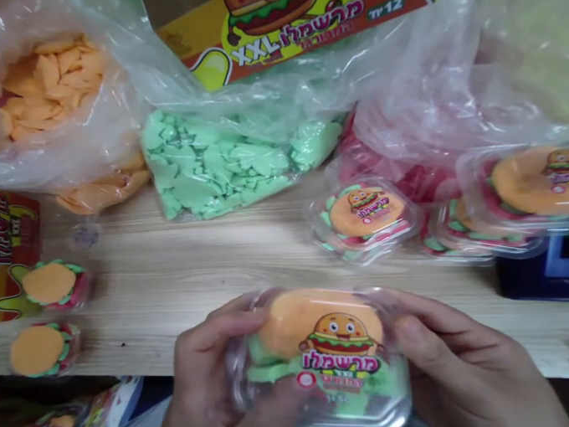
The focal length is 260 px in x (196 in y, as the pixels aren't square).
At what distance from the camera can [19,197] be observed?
1.108 ft

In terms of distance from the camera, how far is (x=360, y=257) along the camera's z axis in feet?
0.919

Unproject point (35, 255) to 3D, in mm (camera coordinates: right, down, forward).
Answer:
(-329, 72, 314)

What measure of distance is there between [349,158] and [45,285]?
0.389m

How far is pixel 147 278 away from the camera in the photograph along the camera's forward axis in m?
0.303

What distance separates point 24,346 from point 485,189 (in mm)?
467

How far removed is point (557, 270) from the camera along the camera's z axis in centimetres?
24.3

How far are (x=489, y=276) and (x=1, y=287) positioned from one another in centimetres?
53.7

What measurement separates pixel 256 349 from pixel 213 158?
0.855 ft

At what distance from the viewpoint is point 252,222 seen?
32.6 cm

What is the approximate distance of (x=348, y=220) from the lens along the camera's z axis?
23.1 cm

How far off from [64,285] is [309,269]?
0.274 m

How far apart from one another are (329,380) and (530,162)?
8.10 inches

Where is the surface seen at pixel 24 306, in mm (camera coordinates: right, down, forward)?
(-310, 145, 272)

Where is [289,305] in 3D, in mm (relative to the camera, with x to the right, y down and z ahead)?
(3, 58, 120)

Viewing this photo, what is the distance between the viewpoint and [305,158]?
315 mm

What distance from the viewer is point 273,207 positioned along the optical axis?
1.086 feet

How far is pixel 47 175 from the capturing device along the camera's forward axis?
9.81 inches
